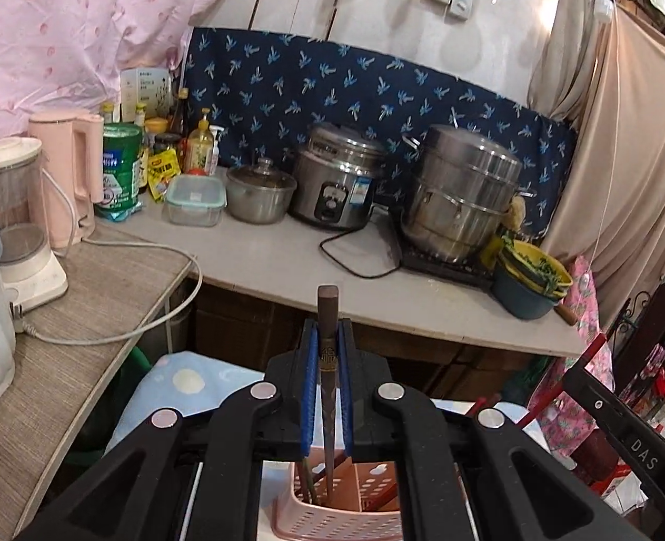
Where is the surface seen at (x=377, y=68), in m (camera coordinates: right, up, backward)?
(0.145, 0.636, -0.876)

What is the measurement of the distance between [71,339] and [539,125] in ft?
4.550

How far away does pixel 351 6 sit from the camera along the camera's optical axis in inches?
33.54

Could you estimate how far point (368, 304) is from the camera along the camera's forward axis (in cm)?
65.7

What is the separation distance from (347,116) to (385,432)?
3.437 ft

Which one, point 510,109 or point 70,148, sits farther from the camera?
point 510,109

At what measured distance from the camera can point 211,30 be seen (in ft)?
2.678

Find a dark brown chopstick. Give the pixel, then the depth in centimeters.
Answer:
(328,355), 12.0 centimeters

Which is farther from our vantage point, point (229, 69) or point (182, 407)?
point (229, 69)

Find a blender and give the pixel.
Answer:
(19, 218)

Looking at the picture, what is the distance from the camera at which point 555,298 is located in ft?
2.286

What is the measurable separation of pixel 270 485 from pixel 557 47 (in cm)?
149.9

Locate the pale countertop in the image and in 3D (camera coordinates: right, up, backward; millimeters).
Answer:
(274, 265), at (-122, 9, -679)

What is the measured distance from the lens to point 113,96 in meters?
0.655

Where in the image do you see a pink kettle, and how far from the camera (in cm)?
(63, 176), 39.5 cm

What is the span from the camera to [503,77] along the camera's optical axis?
3.117ft

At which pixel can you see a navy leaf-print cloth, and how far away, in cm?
(379, 81), 89.8 cm

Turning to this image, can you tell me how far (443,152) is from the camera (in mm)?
709

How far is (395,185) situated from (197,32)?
0.905m

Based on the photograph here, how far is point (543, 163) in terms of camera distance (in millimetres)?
929

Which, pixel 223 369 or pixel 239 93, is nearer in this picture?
pixel 223 369

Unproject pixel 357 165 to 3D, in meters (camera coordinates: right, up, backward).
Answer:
(0.064, 0.268, -0.801)

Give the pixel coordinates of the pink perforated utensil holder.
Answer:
(343, 508)
